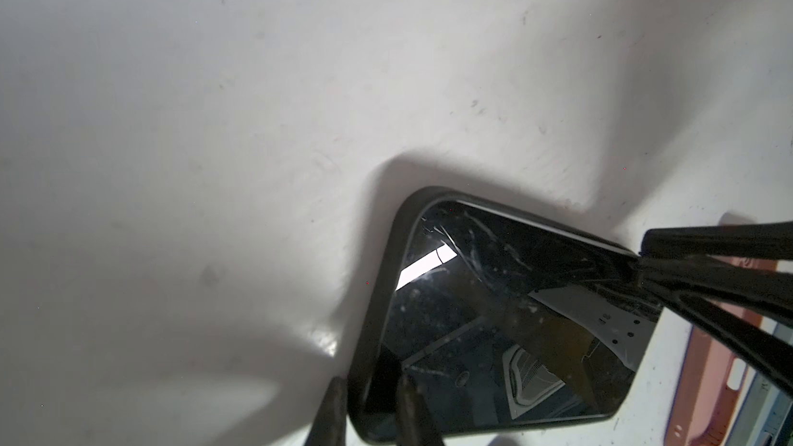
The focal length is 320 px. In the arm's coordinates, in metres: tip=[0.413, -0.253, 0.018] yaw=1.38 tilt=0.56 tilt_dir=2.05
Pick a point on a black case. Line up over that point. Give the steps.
Black case: pixel (375, 319)
Where the gripper would land: (367, 393)
Offset right in the picture: about 0.002 m
Offset up in the picture: about 0.021 m
Picture right, in the arm's axes = (cos(yaw), sin(yaw)) = (cos(1.38), sin(1.38)) = (0.190, 0.982)
Picture up, in the arm's axes = (-sin(yaw), cos(yaw)) = (-0.982, 0.190)
Move = offset right * picture right + offset up * picture up = 0.002 * (0.190, 0.982) + 0.021 * (-0.982, 0.190) = (-0.020, 0.006) m
New position = tip + move = (0.413, -0.253) + (-0.020, 0.006) = (0.393, -0.247) m
Length of the move = sqrt((-0.020)^2 + 0.006^2) = 0.021 m
Lined up before moving (within 0.02 m)? 0.021 >= 0.02, so no
